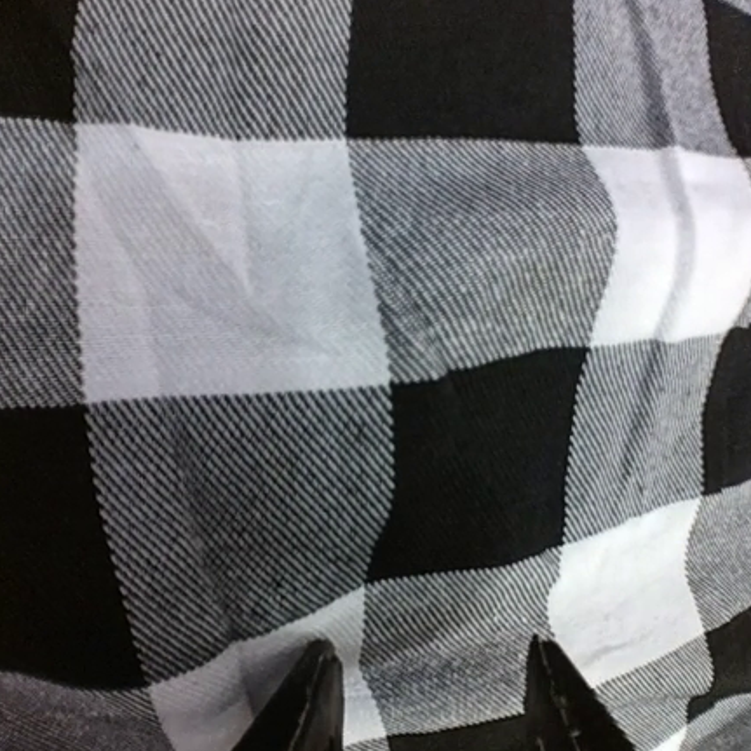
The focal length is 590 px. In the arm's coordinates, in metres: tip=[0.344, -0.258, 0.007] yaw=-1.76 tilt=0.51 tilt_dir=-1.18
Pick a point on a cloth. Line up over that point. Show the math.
Cloth: at (420, 311)
Where the gripper would land: (429, 659)
Error right in the picture ≈ 0.000 m
Error up in the picture ≈ 0.060 m
Picture right, in the arm's axes = (cos(yaw), sin(yaw)) = (cos(-1.76), sin(-1.76)) = (-0.188, -0.982)
Picture up, in the arm's axes = (-sin(yaw), cos(yaw)) = (0.982, -0.188)
Move = error right * picture right + error up * picture up = 0.000 * (-0.188, -0.982) + 0.060 * (0.982, -0.188) = (0.059, -0.011) m
New position = tip + move = (0.344, -0.258) + (0.059, -0.011) = (0.403, -0.269) m
Length of the move = sqrt(0.059^2 + (-0.011)^2) = 0.060 m
Lined up already (within 0.02 m)? 0.060 >= 0.02, so no
